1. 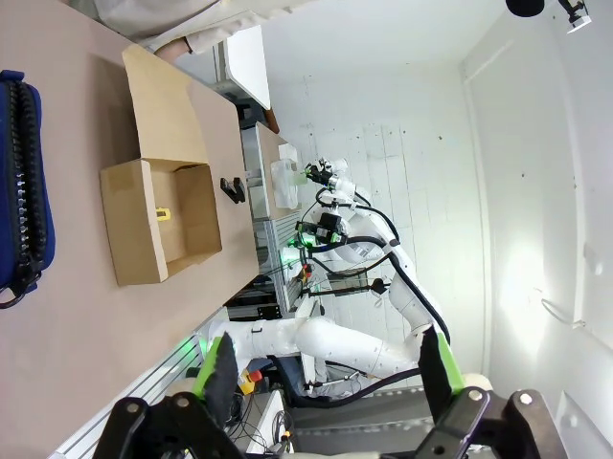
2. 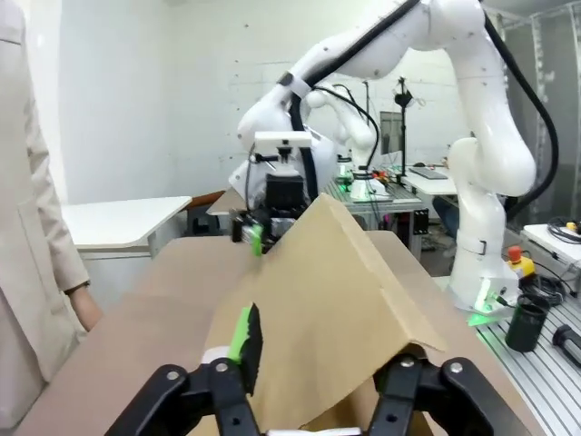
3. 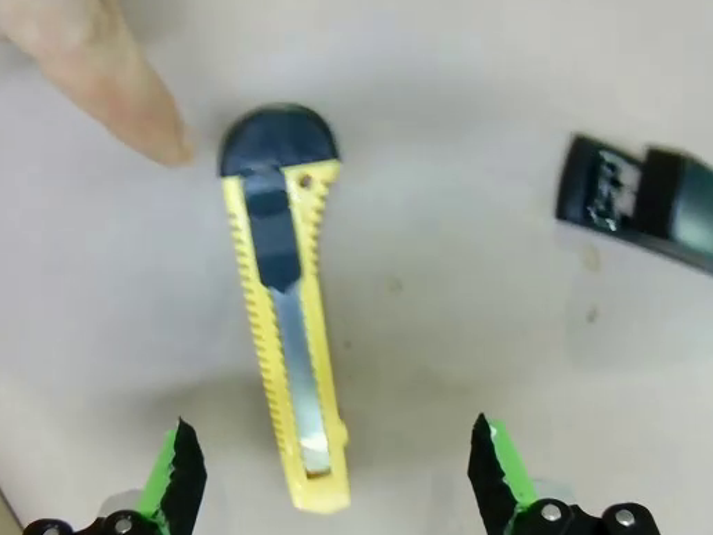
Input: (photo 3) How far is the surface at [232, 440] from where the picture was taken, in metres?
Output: 0.176 m
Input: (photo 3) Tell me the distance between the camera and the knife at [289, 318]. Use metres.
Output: 0.162 m
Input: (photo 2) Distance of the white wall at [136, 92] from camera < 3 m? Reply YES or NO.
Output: YES
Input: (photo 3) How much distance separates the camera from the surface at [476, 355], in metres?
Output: 0.181 m
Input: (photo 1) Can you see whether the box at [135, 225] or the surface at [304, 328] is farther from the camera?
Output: the surface at [304, 328]
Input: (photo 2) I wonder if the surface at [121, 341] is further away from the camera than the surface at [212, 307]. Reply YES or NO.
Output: NO
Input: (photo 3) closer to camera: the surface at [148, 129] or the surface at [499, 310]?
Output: the surface at [148, 129]
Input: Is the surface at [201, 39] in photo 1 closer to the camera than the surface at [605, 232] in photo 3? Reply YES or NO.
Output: NO
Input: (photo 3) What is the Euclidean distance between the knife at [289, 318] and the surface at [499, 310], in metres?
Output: 0.076 m
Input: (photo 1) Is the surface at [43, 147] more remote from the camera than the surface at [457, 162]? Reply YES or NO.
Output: NO
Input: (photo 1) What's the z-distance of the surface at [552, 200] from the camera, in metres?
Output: 1.923 m
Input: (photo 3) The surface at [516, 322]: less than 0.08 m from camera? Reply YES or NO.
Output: NO
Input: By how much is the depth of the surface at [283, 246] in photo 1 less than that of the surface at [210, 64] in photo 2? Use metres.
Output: 0.591 m
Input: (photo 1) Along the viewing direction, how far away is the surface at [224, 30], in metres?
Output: 0.635 m
